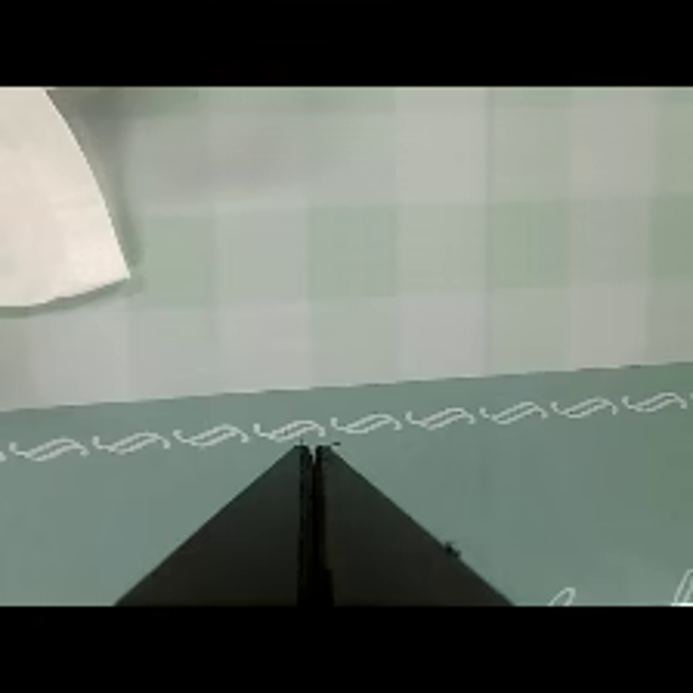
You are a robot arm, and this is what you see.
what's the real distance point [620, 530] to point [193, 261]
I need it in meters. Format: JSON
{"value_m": 0.24}
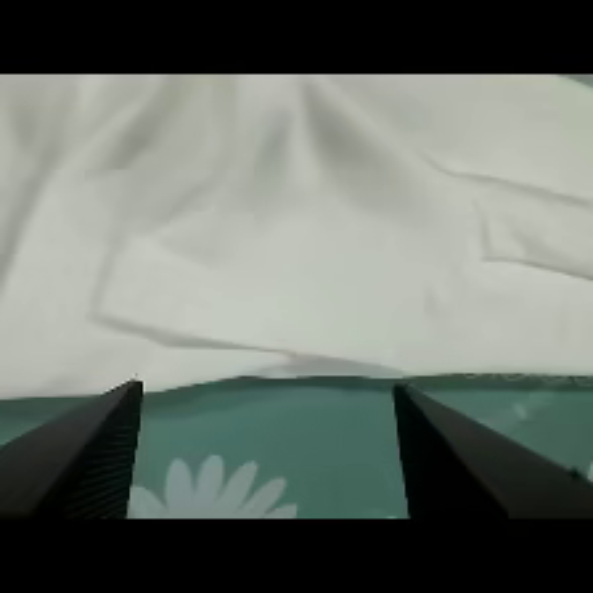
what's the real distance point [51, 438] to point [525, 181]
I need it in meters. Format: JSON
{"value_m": 0.36}
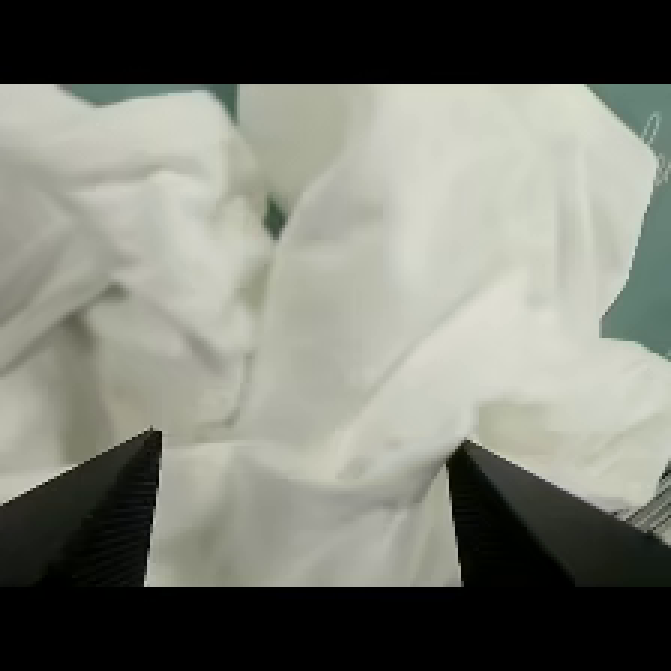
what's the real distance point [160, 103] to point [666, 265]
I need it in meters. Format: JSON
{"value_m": 0.28}
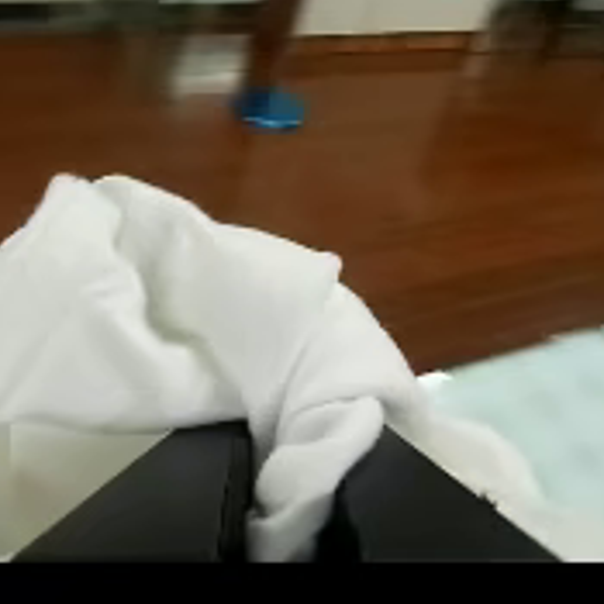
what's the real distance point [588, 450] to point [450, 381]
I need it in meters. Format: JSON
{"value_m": 0.17}
